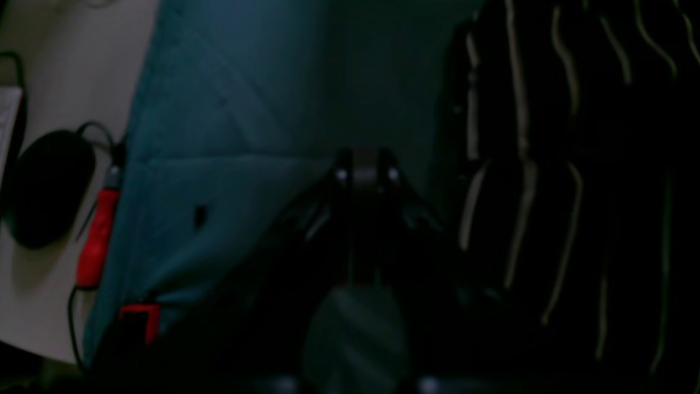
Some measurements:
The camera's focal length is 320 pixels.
The range from the camera to pixel 30,25 is 369 mm.
Pixel 445,50 has a depth from the camera of 240 mm.
In this image, the depth of the mouse seen at 47,187 is roughly 275 mm.
Depth comparison of pixel 405,96 and pixel 78,232: the farther is pixel 78,232.
Measured in 3D, the distance from pixel 174,310 to the mouse seen at 47,187 is 152 mm.
distance from pixel 424,123 to pixel 30,25 is roughly 457 mm
